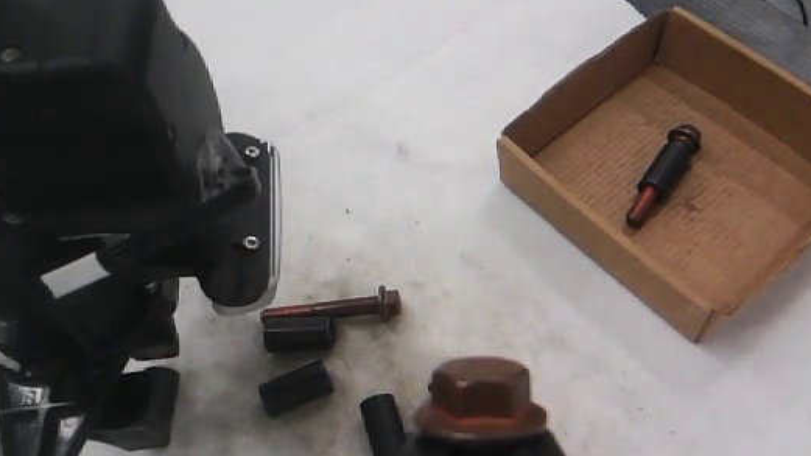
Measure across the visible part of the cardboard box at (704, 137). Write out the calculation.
Actual size: about 15.8 cm
Endpoints: (598, 262), (769, 62)
Size in pixels = sqrt((769 - 598)^2 + (262 - 62)^2) = 263 px
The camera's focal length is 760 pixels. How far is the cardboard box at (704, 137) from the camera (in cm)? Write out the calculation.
Distance = focal length * actual size / size in pixels = 760 * 15.8 / 263 = 45.7 cm
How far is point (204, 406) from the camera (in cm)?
39.1
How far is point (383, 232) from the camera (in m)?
0.443
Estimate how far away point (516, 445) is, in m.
0.108
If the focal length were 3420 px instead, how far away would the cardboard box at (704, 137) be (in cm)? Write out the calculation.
Distance = focal length * actual size / size in pixels = 3420 * 15.8 / 263 = 205.5 cm
